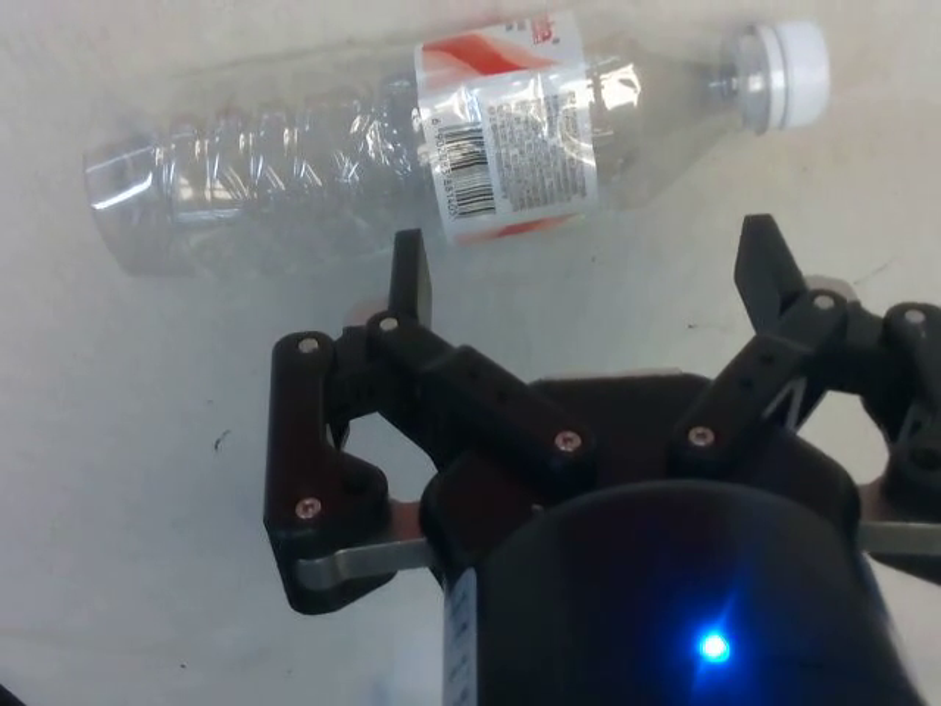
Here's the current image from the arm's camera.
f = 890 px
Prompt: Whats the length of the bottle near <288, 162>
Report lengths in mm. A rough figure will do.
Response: about 222 millimeters

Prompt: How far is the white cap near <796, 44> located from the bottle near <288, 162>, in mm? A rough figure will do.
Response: about 155 millimeters

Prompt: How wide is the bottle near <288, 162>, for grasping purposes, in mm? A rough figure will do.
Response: about 60 millimeters

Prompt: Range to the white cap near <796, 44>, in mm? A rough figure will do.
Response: about 267 millimeters

